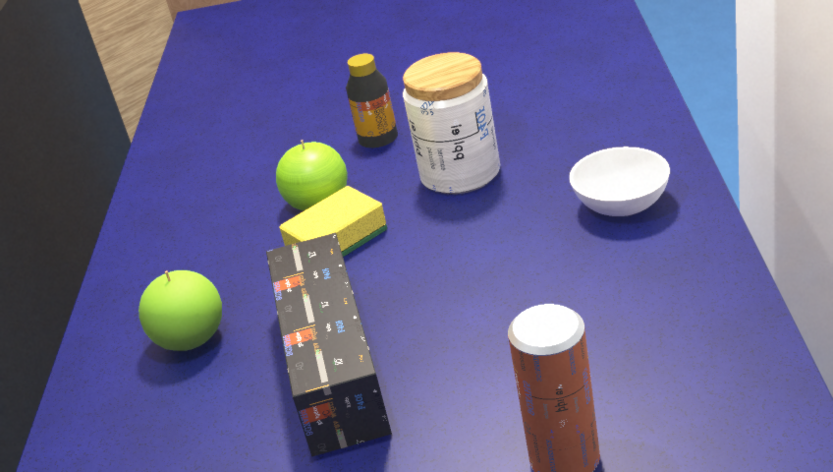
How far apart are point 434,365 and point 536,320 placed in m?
0.204

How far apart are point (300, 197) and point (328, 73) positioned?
1.168ft

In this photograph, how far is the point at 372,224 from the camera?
1.138 m

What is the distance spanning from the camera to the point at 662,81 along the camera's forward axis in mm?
1306

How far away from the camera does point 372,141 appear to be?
129.3 centimetres

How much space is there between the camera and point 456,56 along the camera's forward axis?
3.822 feet

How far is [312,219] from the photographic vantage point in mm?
1133

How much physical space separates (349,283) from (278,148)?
404mm

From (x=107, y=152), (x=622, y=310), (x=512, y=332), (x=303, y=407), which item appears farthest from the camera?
(x=107, y=152)

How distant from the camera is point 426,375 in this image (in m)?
0.961

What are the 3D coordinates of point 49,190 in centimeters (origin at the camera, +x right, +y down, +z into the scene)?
(-49.5, -6.2, 152.1)

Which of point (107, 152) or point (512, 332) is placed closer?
point (512, 332)

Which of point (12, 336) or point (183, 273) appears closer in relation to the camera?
point (183, 273)

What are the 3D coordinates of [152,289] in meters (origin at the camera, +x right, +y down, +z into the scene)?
(-0.239, 0.048, 1.021)

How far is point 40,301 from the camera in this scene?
1.432 metres

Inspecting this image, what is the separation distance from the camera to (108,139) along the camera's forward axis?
1797mm

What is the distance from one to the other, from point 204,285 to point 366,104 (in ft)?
1.101
